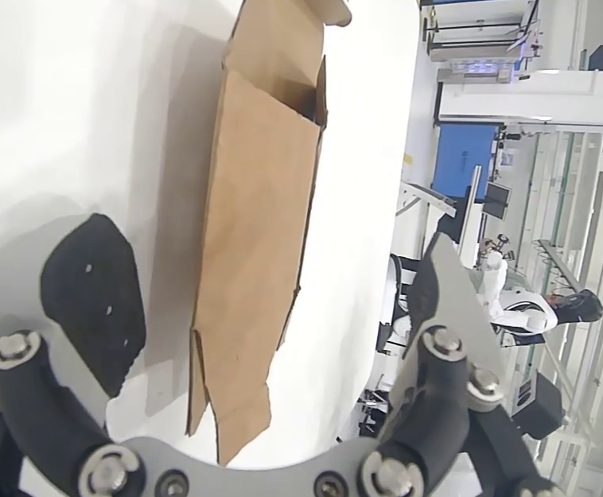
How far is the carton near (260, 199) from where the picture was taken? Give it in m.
0.140 meters
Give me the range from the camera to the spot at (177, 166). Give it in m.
0.135 meters
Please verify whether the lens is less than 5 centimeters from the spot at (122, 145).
no
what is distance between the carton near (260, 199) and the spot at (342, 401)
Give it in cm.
43.4 centimeters
